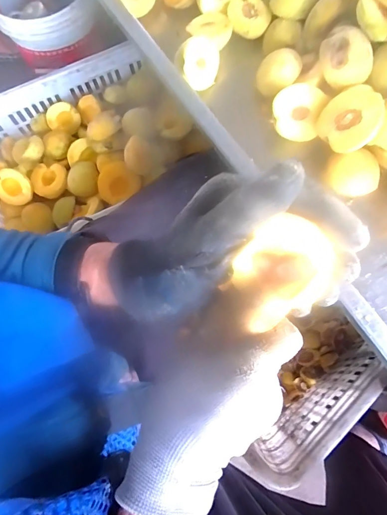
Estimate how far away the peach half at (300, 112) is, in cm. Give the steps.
Edges: (300, 82), (300, 142)
True size ≈ 7.8 cm
Size in pixels = 142 - 82 = 60 px
Focal length ≈ 340 px
Distance = focal length * true size / size in pixels = 340 * 7.8 / 60 = 44.2 cm
